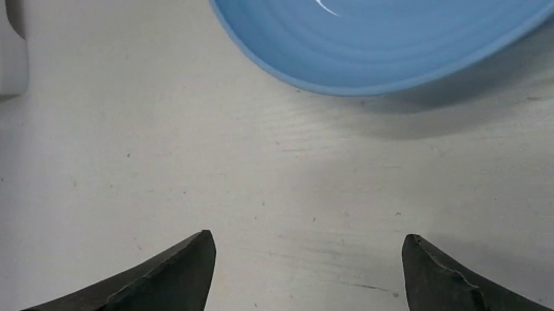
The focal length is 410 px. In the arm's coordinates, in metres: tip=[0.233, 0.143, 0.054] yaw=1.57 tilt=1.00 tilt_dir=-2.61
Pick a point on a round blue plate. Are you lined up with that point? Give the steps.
Round blue plate: pixel (342, 17)
Spot straight below the gripper: (366, 231)
Gap right in the picture ≈ -0.007 m
Gap up in the picture ≈ 0.089 m
Picture right, in the arm's axes = (cos(yaw), sin(yaw)) = (cos(1.57), sin(1.57)) = (0.001, 1.000)
Picture up, in the arm's axes = (-sin(yaw), cos(yaw)) = (-1.000, 0.001)
Move = gap right × picture right + gap up × picture up = -0.007 × (0.001, 1.000) + 0.089 × (-1.000, 0.001) = (-0.089, -0.007) m
Goal = tip + move = (0.233, 0.143) + (-0.089, -0.007) = (0.144, 0.136) m
Distance to move = √((-0.089)² + (-0.007)²) = 0.089 m
Lined up (within 0.02 m)? 0.089 ≥ 0.02, so no
